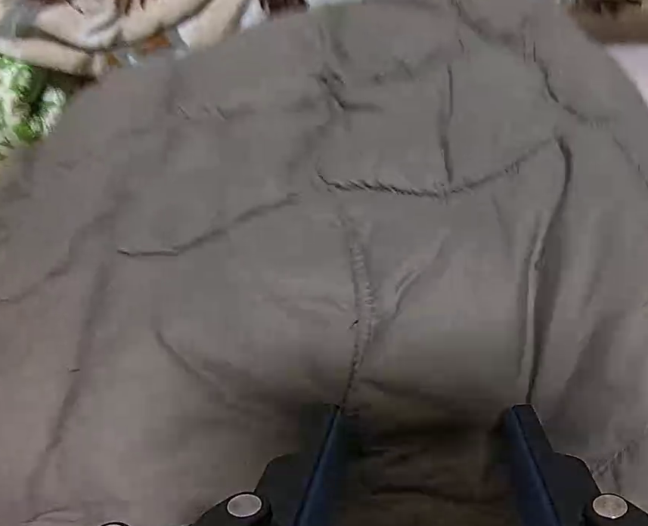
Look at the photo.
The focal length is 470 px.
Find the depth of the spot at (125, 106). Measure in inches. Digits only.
9.9
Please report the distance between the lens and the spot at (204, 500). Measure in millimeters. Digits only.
118
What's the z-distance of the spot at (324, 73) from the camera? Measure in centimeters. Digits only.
21.0
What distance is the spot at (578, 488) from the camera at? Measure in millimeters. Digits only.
71
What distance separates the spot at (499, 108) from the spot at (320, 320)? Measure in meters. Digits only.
0.108
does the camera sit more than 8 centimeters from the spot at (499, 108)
yes
